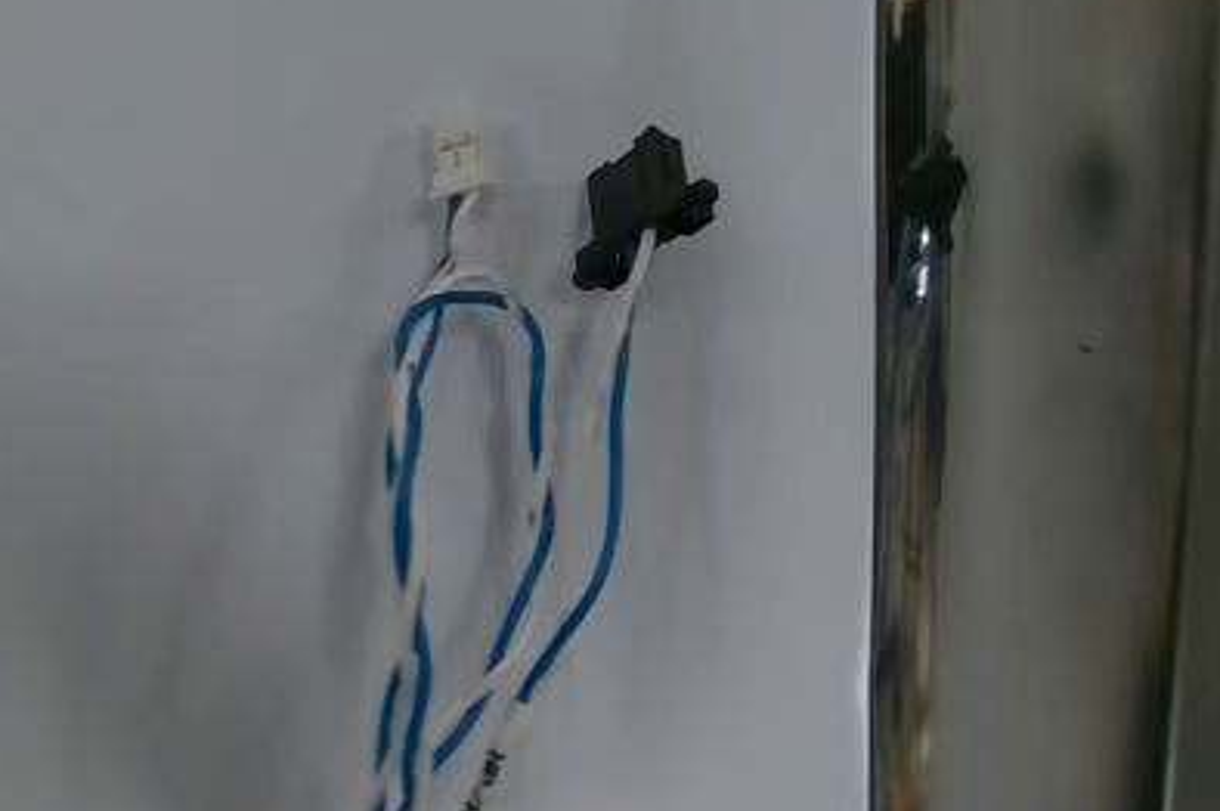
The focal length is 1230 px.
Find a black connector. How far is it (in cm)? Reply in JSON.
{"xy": [651, 187], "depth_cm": 10.3}
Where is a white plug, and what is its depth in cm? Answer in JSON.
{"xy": [459, 153], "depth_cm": 10.7}
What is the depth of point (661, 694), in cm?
12.1
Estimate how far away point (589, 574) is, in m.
0.117
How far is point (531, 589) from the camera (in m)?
0.117
